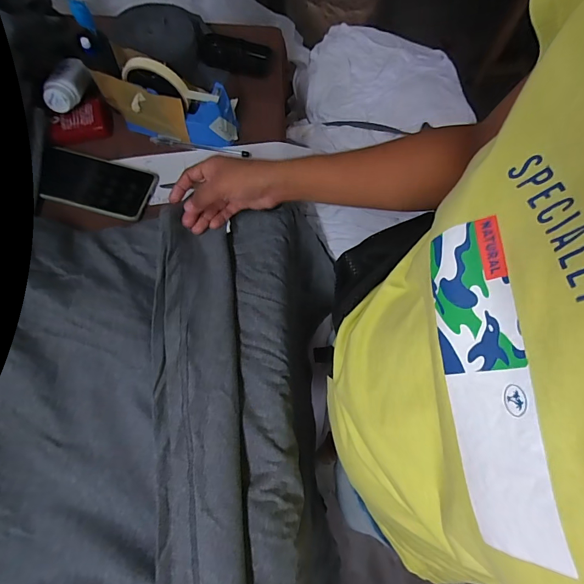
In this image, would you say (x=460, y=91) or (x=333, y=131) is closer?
(x=333, y=131)

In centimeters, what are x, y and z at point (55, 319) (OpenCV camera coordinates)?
(-25.9, 3.0, 39.8)

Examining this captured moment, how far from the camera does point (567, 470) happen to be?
13.3 centimetres

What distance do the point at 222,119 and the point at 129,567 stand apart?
513 millimetres

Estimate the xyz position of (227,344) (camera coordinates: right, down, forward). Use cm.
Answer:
(-7.4, 6.0, 41.2)

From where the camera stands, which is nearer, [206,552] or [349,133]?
[206,552]

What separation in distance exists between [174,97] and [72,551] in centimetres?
51.2

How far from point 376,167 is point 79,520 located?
45.8cm

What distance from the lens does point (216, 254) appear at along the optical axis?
0.447m

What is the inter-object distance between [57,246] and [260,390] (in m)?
0.300

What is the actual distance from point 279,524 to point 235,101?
20.85 inches

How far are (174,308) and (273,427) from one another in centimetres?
17.6

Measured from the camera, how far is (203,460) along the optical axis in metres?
0.370

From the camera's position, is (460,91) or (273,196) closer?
(273,196)

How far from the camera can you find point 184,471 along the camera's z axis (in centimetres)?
37.0

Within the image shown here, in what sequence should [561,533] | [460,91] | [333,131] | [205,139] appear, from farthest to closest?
[460,91] → [333,131] → [205,139] → [561,533]

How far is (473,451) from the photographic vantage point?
16.5 cm

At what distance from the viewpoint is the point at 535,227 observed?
0.545 ft

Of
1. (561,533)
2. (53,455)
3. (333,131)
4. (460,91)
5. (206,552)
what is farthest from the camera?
(460,91)

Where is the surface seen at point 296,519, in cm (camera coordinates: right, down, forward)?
(0.5, 24.4, 38.7)

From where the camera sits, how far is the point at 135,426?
1.284 feet

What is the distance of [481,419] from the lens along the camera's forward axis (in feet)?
0.541

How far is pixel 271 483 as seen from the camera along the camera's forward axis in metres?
0.387
